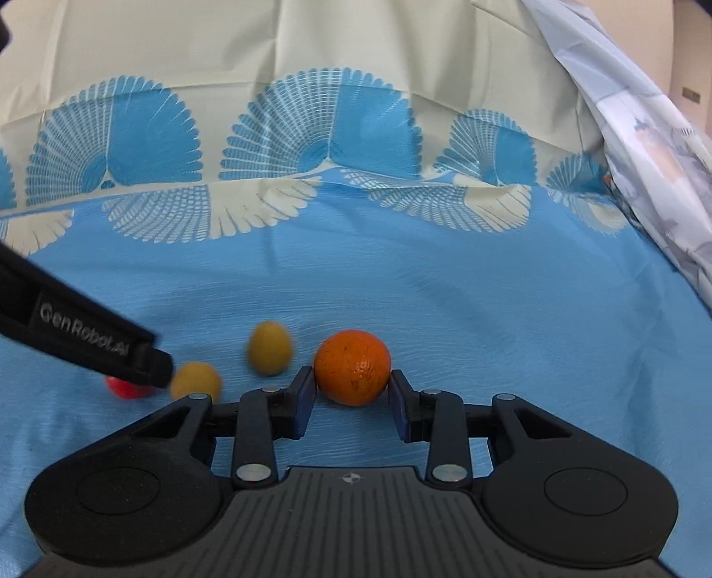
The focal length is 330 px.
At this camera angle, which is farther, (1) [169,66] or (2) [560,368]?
(1) [169,66]

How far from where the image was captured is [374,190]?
0.357 metres

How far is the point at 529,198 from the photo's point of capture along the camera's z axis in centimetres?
40.5

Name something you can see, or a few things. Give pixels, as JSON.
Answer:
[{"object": "tomato", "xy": [127, 388]}]

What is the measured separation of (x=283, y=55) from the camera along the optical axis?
12.88 inches

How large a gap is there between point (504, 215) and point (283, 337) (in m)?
0.327

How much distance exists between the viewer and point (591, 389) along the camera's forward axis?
16.8 centimetres

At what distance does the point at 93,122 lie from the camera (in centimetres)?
27.4

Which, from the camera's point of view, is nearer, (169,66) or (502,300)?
(502,300)

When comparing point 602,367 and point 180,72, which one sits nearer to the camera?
point 602,367

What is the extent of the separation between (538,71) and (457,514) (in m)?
0.680

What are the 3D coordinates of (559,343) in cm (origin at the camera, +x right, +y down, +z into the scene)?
(14.5, 3.1, 20.2)

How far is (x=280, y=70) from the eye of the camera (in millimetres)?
336

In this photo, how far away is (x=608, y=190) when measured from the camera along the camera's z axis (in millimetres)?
560

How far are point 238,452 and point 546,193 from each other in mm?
514

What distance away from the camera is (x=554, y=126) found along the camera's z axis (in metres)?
0.492

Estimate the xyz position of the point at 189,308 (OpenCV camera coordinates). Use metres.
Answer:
(-0.106, 0.006, 0.196)

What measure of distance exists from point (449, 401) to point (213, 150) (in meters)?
0.391
